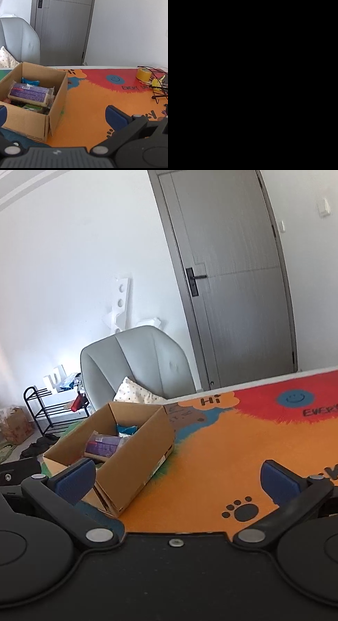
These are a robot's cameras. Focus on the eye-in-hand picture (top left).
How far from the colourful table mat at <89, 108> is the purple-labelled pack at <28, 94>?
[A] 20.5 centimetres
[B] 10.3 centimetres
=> A
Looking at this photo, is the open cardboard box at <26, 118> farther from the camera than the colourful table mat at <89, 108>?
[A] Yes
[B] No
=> B
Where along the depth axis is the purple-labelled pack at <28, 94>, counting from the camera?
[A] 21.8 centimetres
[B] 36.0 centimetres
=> B
